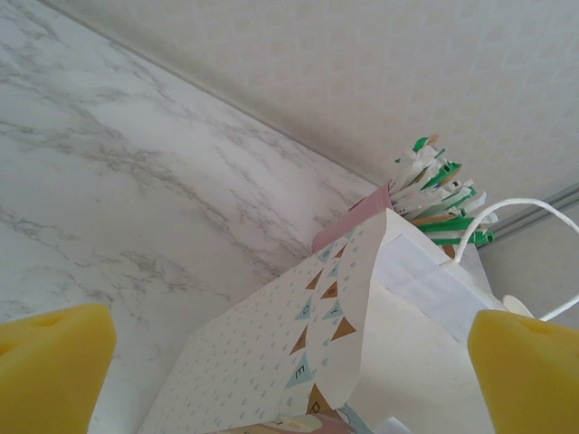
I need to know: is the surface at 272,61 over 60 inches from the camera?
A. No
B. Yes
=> A. No
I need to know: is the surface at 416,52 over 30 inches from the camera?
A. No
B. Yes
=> A. No
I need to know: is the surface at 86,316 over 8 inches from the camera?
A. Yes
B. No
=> B. No
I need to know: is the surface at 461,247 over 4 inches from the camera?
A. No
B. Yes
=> B. Yes
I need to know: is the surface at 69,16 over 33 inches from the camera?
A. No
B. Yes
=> A. No
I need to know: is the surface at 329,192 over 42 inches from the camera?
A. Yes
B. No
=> B. No
